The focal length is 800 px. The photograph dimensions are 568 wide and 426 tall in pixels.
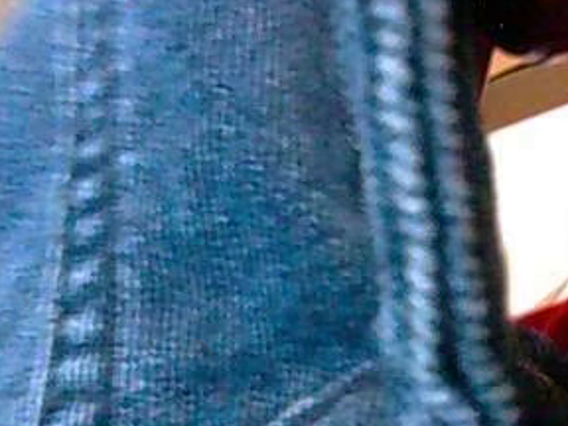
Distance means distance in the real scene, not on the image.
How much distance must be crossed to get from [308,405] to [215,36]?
0.110 ft

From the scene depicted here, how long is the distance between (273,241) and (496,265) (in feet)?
0.064

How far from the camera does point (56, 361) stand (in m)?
0.075

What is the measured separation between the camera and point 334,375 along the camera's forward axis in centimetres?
6.7

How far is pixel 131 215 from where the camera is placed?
7.7 centimetres

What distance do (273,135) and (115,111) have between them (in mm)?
17

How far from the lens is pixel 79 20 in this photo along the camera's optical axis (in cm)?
8.5

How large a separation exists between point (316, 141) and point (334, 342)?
17 mm

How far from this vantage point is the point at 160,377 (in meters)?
0.072

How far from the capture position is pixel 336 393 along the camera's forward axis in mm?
67

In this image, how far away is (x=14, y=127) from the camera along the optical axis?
9.1cm

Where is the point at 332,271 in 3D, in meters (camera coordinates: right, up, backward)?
(0.004, -0.005, -0.069)

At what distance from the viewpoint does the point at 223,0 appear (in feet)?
0.244

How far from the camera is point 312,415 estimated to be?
0.218 ft

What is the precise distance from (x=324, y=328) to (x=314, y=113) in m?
0.019

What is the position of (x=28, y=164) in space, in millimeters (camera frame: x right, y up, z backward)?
(-26, 5, -87)

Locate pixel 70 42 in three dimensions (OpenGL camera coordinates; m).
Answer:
(-0.021, 0.017, -0.085)
